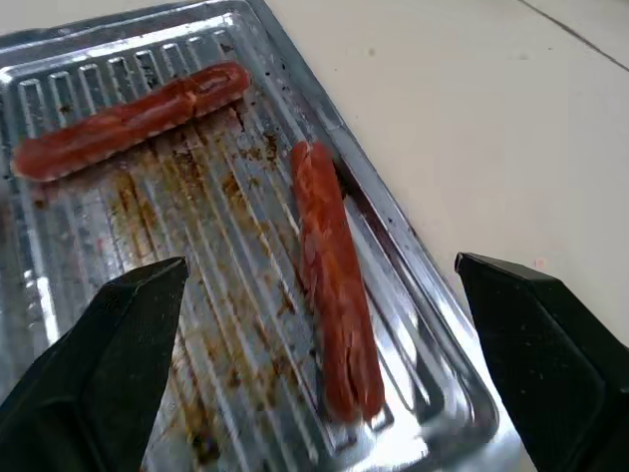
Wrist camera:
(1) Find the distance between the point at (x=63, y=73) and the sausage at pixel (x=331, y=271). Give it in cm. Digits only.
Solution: 18.0
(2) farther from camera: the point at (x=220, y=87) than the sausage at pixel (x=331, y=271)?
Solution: yes
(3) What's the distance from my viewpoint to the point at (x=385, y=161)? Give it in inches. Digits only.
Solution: 7.2
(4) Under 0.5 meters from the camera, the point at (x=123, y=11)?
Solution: yes
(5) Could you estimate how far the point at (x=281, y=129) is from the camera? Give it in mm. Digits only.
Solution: 191
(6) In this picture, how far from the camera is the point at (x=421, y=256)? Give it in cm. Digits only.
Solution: 15.8
